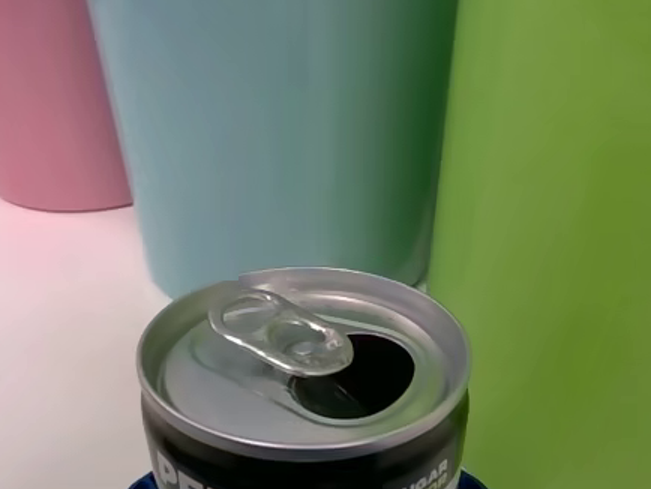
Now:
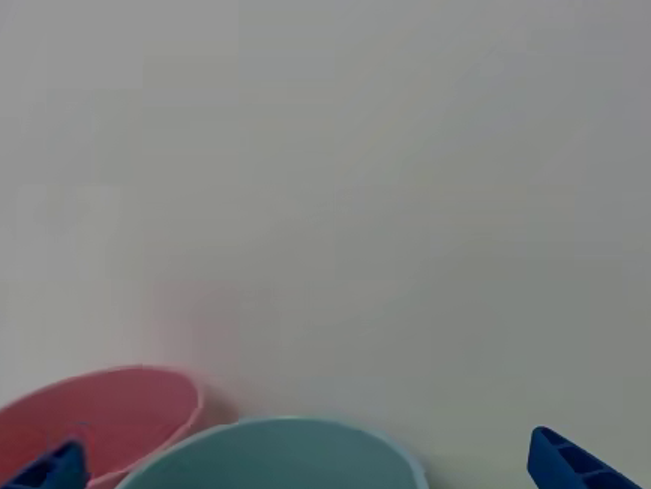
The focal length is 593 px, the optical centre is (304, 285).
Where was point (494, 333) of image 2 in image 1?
out of view
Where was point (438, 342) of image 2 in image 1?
out of view
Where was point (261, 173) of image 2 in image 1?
out of view
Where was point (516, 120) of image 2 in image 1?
out of view
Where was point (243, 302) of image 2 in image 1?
out of view
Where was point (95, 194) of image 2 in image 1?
out of view
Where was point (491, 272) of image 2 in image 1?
out of view
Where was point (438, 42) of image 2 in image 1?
out of view
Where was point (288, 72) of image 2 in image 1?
out of view
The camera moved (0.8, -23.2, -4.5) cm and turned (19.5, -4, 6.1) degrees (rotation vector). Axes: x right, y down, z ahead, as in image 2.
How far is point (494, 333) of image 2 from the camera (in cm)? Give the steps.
In image 1: out of view, so can't triangulate
Depth ~ 27.8 cm
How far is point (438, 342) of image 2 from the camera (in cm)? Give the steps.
In image 1: out of view, so can't triangulate
Depth ~ 30.0 cm
